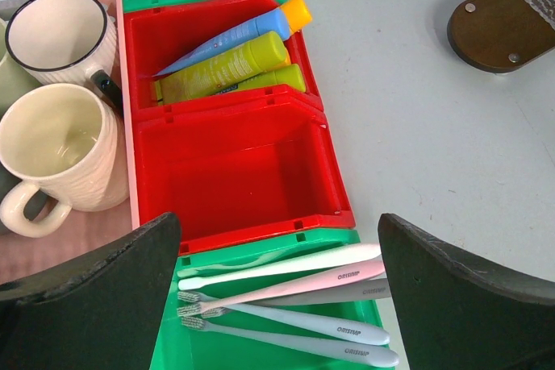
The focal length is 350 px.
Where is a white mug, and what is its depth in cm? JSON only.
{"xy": [61, 130], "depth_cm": 34.7}
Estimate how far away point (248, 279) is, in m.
0.306
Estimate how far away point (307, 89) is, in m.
0.354
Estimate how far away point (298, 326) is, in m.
0.285
